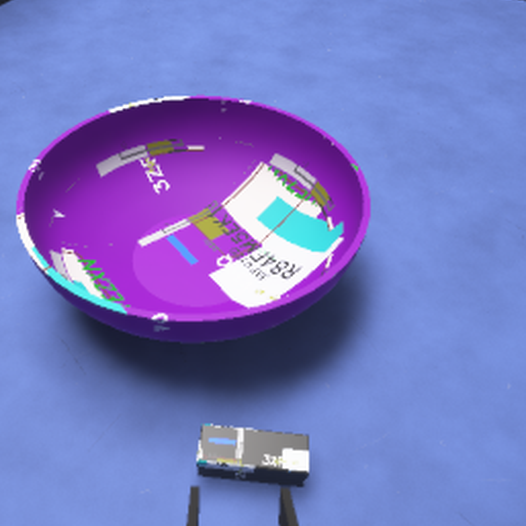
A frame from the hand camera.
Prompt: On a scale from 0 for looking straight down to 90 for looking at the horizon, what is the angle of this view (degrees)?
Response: 44°.

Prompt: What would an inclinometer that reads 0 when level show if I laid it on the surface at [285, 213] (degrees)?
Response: 33°.

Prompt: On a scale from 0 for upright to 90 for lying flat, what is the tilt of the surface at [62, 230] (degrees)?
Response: 42°.

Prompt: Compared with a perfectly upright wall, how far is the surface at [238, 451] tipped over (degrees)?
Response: 90°.

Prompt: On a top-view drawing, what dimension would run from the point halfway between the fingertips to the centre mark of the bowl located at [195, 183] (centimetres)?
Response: 19.4 centimeters.

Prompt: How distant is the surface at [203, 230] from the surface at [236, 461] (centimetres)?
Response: 18.8 centimeters.

